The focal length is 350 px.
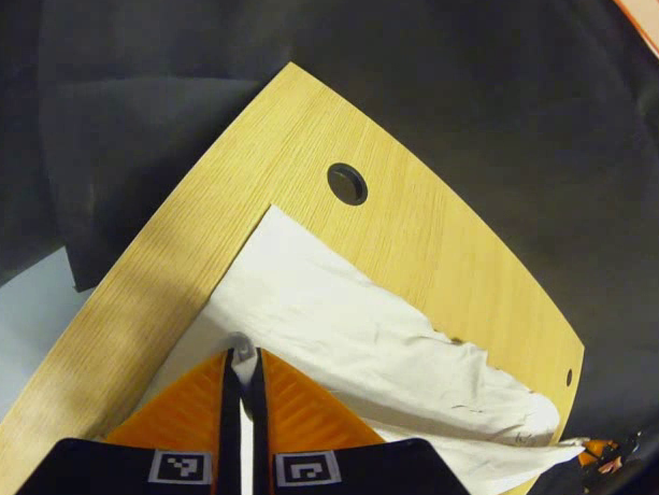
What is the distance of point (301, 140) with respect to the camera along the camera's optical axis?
0.374m

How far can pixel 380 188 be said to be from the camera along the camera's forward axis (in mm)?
427

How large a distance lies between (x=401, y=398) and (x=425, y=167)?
0.370m

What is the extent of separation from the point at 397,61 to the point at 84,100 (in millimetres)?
377

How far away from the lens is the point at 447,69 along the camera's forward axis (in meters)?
0.342

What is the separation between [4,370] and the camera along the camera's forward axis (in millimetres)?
526

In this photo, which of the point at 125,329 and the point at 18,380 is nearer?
the point at 125,329

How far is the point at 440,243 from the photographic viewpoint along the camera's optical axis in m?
0.465

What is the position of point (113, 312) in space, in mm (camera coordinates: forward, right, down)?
(204, -148, 57)

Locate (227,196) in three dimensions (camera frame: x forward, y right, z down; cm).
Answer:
(29.2, -9.0, -5.1)

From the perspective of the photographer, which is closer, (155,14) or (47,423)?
(47,423)

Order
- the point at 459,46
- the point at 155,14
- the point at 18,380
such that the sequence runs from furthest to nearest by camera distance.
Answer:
the point at 18,380 → the point at 459,46 → the point at 155,14

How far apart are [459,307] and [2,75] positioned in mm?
618

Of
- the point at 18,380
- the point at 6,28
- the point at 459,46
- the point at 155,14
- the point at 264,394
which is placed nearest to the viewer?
the point at 264,394

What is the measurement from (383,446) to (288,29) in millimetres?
452

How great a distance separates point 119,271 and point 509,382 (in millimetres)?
572

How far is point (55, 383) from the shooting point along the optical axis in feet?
0.526

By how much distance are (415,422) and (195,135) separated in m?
0.523

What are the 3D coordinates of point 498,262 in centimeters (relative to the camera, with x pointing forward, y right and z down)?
(56.1, 30.3, 3.5)

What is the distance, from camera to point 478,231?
0.549m

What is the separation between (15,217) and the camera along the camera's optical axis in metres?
0.388

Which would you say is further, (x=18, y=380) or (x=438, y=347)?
(x=18, y=380)

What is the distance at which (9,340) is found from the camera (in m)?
0.557
